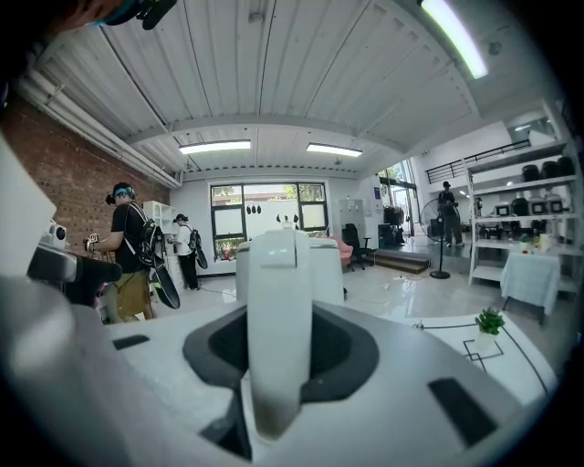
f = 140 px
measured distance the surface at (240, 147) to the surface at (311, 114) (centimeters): 126
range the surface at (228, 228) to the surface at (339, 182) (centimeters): 371
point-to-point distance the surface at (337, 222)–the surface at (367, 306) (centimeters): 262
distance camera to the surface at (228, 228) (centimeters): 384
